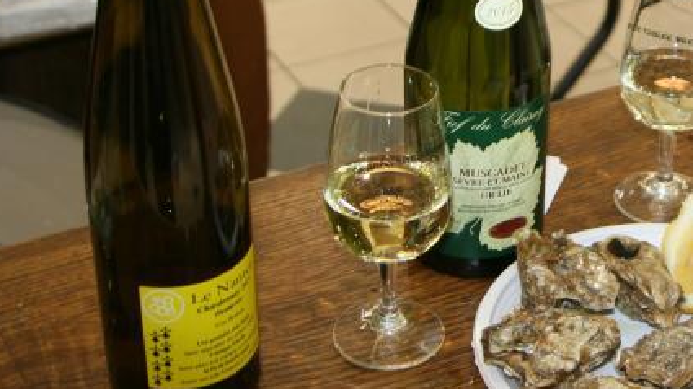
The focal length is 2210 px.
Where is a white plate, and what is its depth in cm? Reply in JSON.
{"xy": [631, 331], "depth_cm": 116.6}
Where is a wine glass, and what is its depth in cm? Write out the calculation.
Position in the image: (388, 207)
Edge pixels: (388, 64), (388, 370)
Size in pixels = 370 - 64 = 306 px
Real size: about 15.7 cm
Depth = focal length * real size / size in pixels = 2210 * 15.7 / 306 = 113.4 cm
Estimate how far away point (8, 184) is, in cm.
183.0
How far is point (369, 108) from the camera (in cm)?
112.3
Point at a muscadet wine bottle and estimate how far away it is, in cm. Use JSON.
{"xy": [162, 132], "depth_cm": 108.1}
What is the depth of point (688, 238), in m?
1.208
